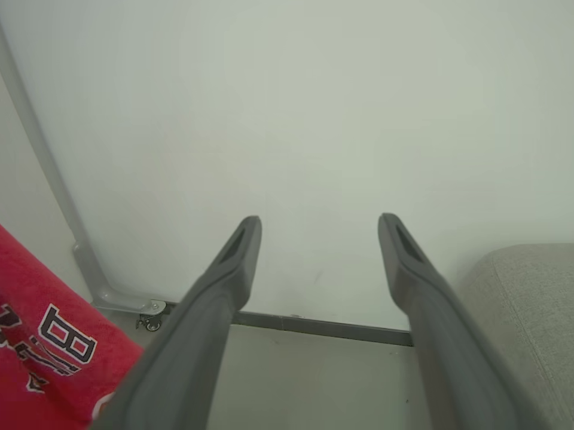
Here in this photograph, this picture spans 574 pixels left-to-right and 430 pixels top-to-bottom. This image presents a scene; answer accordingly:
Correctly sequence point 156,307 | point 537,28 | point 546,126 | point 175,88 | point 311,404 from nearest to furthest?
point 537,28 → point 546,126 → point 175,88 → point 311,404 → point 156,307

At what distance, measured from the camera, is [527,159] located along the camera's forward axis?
40.8 cm

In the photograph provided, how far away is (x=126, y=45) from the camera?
51.0 centimetres

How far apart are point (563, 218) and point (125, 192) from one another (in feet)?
2.703

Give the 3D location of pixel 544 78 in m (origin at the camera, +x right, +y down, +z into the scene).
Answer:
(0.335, -0.179, 0.358)

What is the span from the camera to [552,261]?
356mm

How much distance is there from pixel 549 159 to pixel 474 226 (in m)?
0.143

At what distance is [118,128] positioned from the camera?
0.598 m

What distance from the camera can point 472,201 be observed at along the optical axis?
462 millimetres

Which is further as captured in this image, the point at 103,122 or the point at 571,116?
the point at 103,122

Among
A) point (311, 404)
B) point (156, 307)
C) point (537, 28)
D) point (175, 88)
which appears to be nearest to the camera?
point (537, 28)

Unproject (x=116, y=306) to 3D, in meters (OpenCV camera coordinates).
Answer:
(-0.438, 0.236, 0.779)

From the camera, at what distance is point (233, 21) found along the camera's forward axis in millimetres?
443

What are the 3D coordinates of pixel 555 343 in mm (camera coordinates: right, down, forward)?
(263, 126, 269)

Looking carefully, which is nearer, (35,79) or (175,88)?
(175,88)

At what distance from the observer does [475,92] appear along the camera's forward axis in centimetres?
39.0

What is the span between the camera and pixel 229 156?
556mm

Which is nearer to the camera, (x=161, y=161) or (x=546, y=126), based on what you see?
(x=546, y=126)

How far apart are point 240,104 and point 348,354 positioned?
572mm

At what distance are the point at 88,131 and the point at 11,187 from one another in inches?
7.54

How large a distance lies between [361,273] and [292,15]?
46.7 cm

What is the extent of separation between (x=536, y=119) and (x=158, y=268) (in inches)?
31.96

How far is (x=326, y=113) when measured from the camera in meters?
0.468
